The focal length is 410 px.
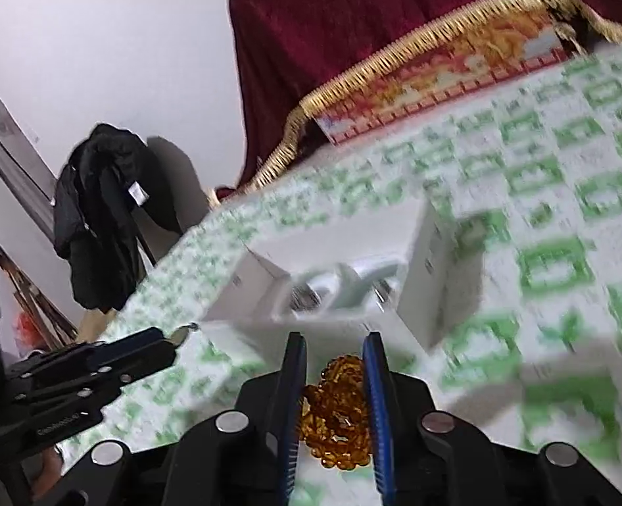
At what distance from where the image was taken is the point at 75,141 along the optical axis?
136.0cm

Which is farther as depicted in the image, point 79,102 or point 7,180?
point 7,180

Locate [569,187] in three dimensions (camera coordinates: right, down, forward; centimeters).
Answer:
(17.4, -4.4, 23.1)

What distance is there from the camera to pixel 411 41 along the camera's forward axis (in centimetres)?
46.1

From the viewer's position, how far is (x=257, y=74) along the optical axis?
0.601 m

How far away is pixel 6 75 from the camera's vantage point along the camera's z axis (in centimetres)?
126.3

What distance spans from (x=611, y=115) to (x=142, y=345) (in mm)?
399

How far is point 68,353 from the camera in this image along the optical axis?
0.823 ft

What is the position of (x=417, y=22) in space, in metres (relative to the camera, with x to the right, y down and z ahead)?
(0.132, -0.294, 0.443)

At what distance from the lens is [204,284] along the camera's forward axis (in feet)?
1.625

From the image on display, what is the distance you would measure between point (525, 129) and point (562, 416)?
0.896 ft

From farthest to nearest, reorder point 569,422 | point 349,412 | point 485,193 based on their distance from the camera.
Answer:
point 485,193
point 569,422
point 349,412

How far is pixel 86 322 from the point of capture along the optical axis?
1389 millimetres

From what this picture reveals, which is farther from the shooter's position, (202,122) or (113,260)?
(113,260)

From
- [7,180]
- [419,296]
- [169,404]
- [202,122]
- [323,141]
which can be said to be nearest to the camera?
[419,296]

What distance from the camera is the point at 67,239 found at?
1076mm

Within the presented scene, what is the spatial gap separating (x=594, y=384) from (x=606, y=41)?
17.67 inches

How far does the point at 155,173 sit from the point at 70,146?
585 millimetres

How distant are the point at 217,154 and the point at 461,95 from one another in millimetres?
783

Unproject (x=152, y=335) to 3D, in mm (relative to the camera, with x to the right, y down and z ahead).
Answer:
(-111, 58, 264)

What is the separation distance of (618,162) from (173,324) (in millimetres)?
473

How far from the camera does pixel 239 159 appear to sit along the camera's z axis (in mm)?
1102
